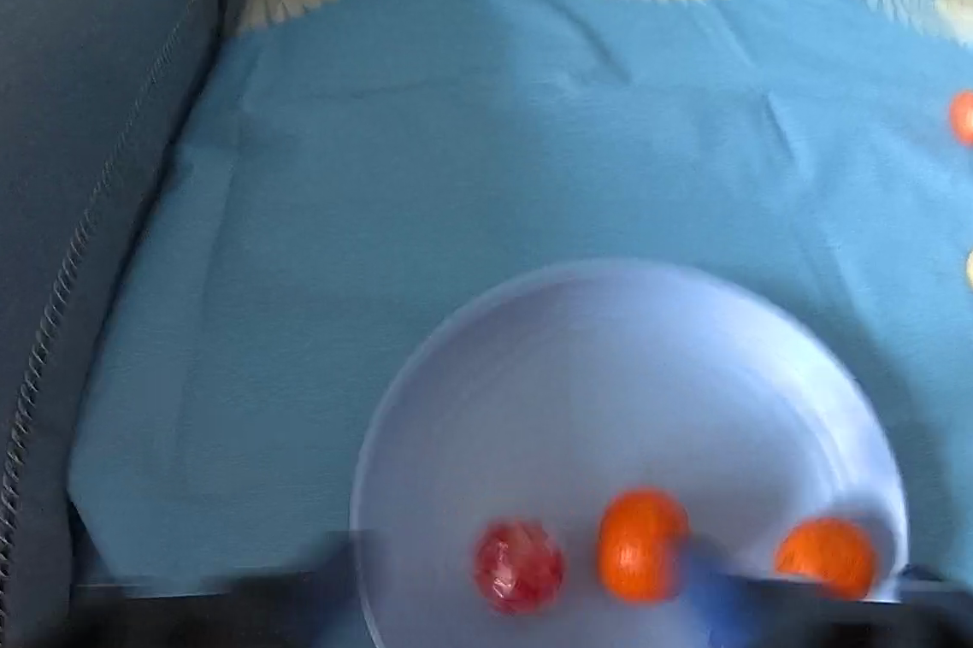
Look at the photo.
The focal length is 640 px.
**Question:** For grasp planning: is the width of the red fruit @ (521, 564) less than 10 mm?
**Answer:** Nope.

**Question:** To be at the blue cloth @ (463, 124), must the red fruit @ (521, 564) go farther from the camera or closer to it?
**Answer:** farther

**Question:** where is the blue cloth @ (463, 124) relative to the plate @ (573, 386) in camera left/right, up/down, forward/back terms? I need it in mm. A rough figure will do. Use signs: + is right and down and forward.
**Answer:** [-50, -138, 73]

